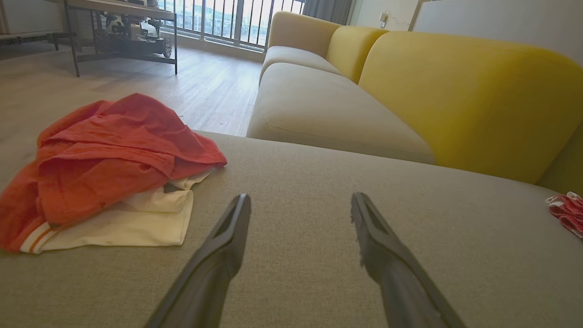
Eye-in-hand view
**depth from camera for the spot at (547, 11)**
Looks like 79.6 centimetres.

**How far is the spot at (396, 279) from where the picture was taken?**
The camera is 6.8 centimetres from the spot at (396, 279).

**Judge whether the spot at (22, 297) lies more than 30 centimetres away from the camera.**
no

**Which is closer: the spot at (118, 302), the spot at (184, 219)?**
The spot at (118, 302) is the nearer one.

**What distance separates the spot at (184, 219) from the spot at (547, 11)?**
About 126.1 centimetres.

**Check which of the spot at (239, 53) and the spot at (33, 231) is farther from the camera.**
Probably the spot at (239, 53).

